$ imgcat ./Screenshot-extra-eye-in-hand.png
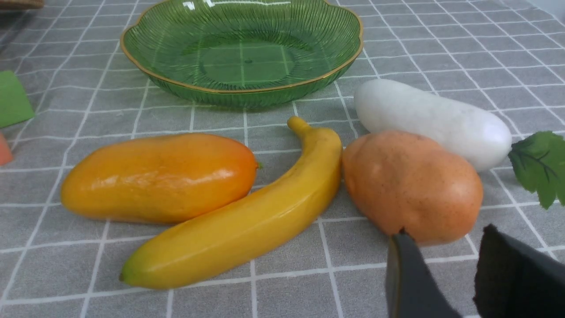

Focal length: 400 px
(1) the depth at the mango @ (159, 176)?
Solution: roughly 23.9 cm
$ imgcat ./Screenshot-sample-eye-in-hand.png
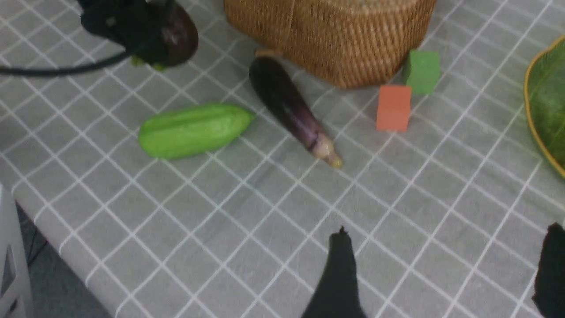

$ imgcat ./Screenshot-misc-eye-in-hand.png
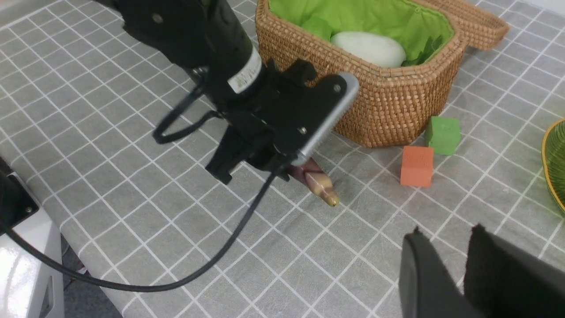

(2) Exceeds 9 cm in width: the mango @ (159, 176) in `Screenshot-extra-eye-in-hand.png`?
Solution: no
